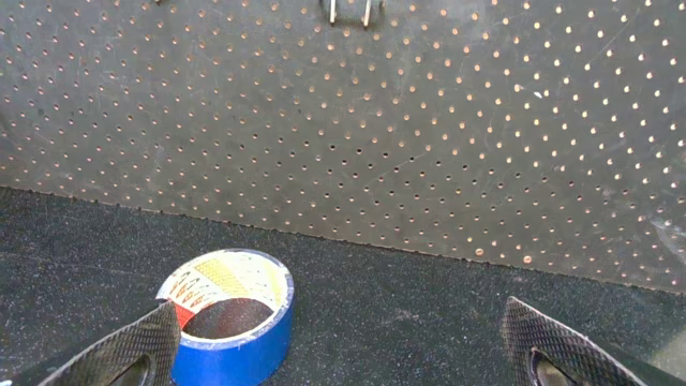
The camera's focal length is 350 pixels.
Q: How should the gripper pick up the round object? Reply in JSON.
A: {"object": "roll of tape", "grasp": "pinch the ring wall, one finger inside the hole and one outside", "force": "gentle but firm", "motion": "lift straight up"}
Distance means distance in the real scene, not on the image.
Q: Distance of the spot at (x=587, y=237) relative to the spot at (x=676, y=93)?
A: about 14.4 centimetres
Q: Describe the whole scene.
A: A dark, speckled work surface meets a grey panel covered in small holes. A roll of blue tape with a printed inner core rests on the surface towards the left. Two dark, textured gripper fingers reach in from the bottom of the view.
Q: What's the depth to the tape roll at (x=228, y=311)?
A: about 28.6 centimetres
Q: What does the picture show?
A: A blue roll of tape sits on a dark speckled surface in front of a grey perforated panel, with two gripper fingers at the bottom edge.
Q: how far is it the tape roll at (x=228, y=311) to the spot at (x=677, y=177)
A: about 41.5 centimetres
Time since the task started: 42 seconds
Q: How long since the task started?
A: 42 seconds
